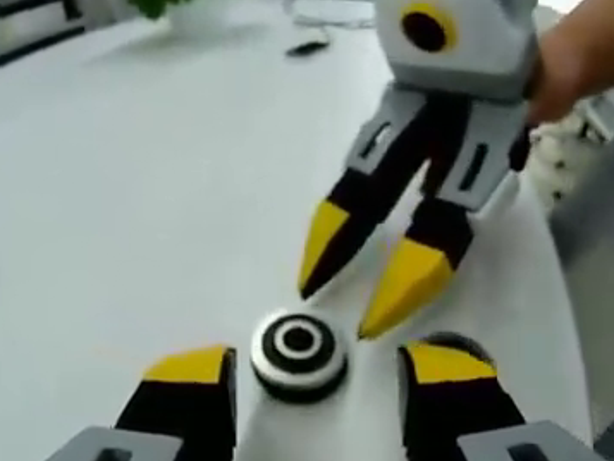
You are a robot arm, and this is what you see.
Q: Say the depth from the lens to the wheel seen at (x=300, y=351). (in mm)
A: 148 mm.
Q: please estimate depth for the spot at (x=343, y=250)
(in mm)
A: 184 mm.
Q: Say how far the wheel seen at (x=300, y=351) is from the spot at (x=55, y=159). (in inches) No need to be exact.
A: 12 in.
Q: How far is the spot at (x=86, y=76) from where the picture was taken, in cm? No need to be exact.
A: 52 cm.
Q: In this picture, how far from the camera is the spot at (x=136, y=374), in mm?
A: 152 mm.
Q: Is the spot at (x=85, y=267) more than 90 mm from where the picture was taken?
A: Yes.
